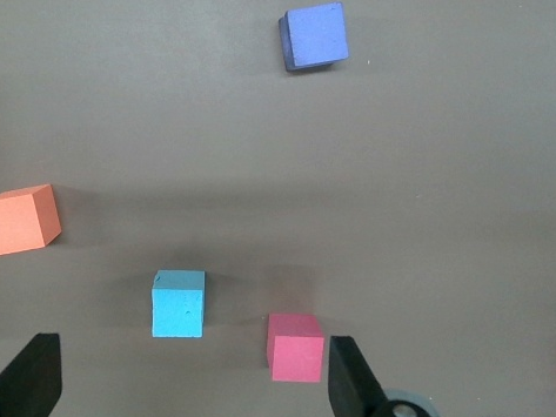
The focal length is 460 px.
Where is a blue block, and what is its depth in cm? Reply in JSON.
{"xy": [312, 31], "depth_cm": 47.7}
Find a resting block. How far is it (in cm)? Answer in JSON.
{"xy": [179, 289], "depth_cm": 51.4}
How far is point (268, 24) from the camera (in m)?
0.53
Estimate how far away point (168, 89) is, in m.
0.54
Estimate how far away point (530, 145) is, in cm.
56.3
